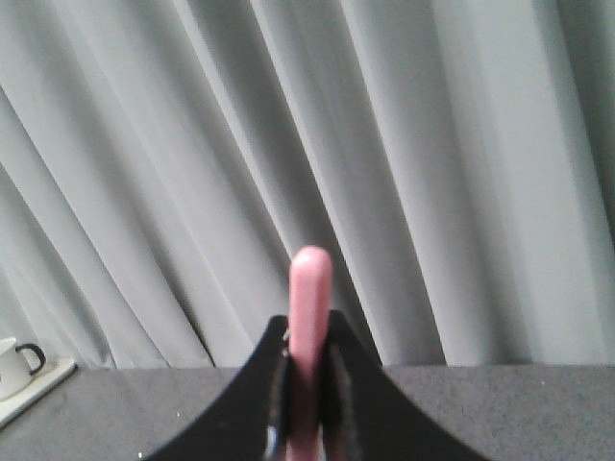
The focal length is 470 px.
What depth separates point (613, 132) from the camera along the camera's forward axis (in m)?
0.417

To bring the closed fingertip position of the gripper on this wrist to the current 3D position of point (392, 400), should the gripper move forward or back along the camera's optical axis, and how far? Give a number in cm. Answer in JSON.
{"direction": "back", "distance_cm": 4.1}

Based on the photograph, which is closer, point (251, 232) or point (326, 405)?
point (326, 405)

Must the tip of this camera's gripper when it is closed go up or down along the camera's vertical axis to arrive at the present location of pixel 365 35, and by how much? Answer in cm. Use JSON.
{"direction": "up", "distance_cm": 20.1}

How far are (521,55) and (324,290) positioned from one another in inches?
15.12

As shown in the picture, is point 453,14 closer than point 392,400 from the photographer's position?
No

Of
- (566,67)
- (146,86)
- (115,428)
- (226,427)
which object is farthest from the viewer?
(115,428)

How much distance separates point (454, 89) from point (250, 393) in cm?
44.1

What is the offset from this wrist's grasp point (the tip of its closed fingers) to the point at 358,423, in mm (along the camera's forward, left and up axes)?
(-47, -5, 2)

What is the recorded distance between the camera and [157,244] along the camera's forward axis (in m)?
0.694

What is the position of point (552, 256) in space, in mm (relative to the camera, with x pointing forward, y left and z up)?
(460, -239, -36)

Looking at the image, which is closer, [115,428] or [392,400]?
[392,400]

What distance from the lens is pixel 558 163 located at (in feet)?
1.363

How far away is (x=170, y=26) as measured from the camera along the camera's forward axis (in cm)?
53.9

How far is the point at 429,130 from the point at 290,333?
1.345 ft

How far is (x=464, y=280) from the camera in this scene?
0.517 metres

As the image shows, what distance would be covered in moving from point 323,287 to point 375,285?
0.487m

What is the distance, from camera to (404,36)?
0.444 m

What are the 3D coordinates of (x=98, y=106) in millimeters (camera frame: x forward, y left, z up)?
(627, 270, 149)

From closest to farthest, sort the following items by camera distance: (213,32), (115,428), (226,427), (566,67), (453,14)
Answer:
(226,427), (566,67), (453,14), (213,32), (115,428)

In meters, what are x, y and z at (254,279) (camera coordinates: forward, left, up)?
(0.618, 0.066, -0.078)

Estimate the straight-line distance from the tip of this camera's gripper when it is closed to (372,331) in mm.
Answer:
499

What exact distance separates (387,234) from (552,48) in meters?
0.249

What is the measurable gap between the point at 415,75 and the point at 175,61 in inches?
10.83

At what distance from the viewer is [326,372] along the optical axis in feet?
0.278

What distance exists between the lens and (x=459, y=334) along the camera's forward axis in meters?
0.537

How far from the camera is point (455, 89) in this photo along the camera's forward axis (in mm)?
461
